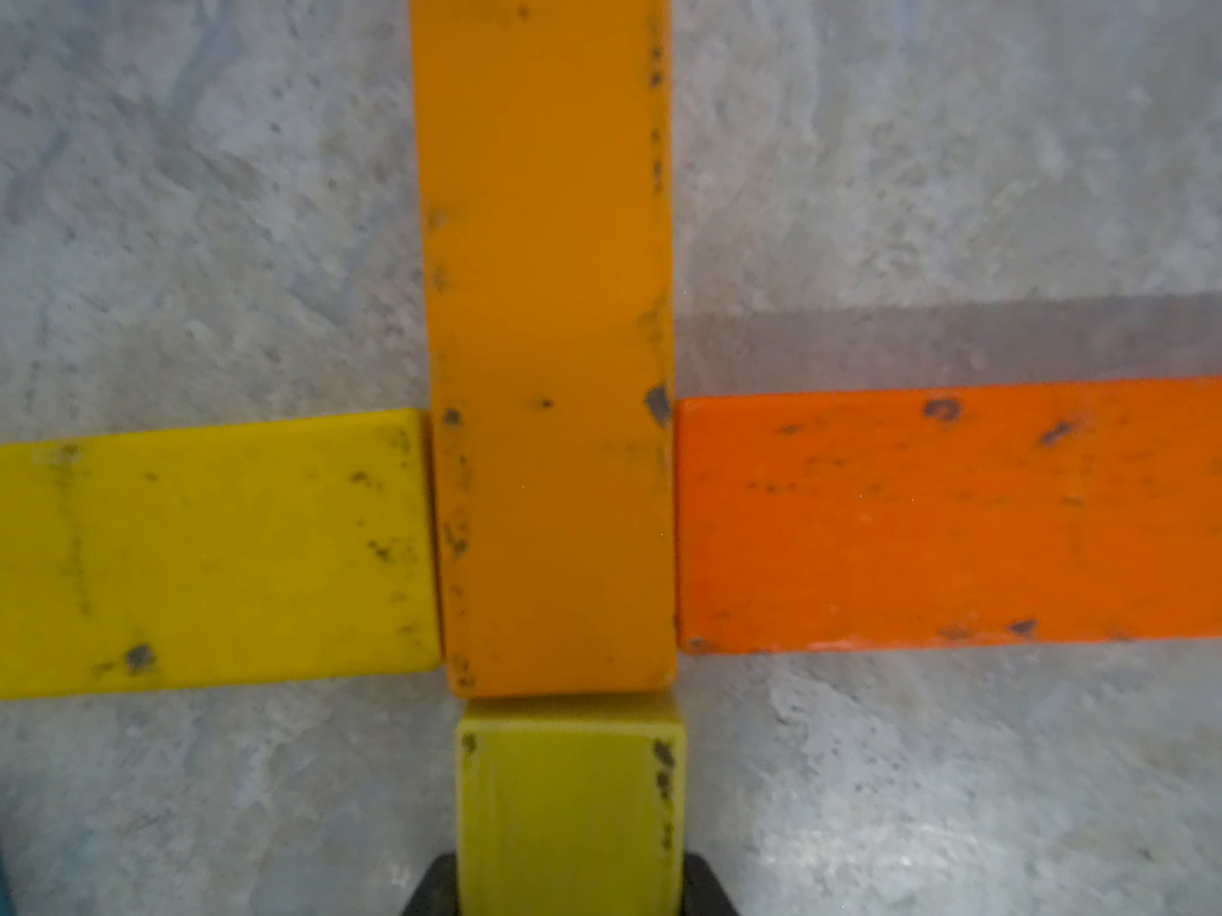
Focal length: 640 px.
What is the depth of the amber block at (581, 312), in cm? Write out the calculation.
Real size ≈ 2.7 cm
Opposite edges: (425, 314), (672, 311)
Size in the image = sqrt((672 - 425)^2 + (314 - 311)^2) = 247 px
Depth = focal length * real size / size in the image = 640 * 2.7 / 247 = 7.0 cm
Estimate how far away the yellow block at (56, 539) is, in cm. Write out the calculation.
Real size ≈ 2.8 cm
Opposite edges: (48, 442), (70, 694)
Size in the image = sqrt((70 - 48)^2 + (694 - 442)^2) = 253 px
Depth = focal length * real size / size in the image = 640 * 2.8 / 253 = 7.1 cm
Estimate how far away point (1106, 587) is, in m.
0.074
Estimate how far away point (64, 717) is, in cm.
9.4
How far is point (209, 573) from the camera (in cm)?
7.5
